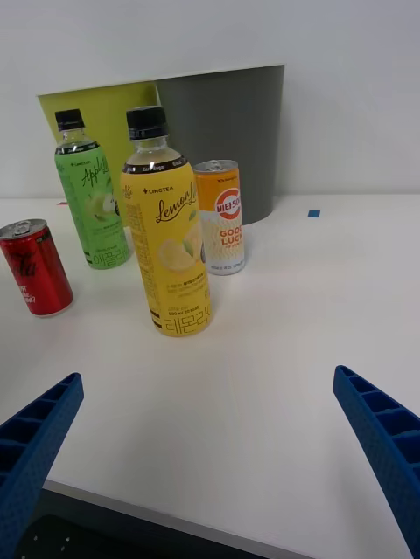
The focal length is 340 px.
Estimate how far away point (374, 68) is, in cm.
54.5
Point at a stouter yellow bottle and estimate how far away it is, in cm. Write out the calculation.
Position in the image: (171, 232)
Endpoints: (145, 108), (183, 336)
Apparent span = sqrt((183 - 145)^2 + (336 - 108)^2) = 231 px
Real span ≈ 20.6 cm
Distance from the camera = focal length * real span / apparent span = 340 * 20.6 / 231 = 30.3 cm
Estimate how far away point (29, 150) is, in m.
0.811
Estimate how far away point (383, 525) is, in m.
0.190
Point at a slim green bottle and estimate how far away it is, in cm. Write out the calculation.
Position in the image: (91, 194)
Endpoints: (64, 109), (114, 266)
Apparent span = sqrt((114 - 64)^2 + (266 - 109)^2) = 165 px
Real span ≈ 20.8 cm
Distance from the camera = focal length * real span / apparent span = 340 * 20.8 / 165 = 42.9 cm
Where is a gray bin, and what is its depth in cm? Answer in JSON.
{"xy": [232, 122], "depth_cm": 48.3}
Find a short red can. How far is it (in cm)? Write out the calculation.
Position in the image: (35, 266)
Endpoints: (18, 222), (53, 314)
Apparent span = sqrt((53 - 18)^2 + (314 - 222)^2) = 98 px
Real span ≈ 11.2 cm
Distance from the camera = focal length * real span / apparent span = 340 * 11.2 / 98 = 38.9 cm
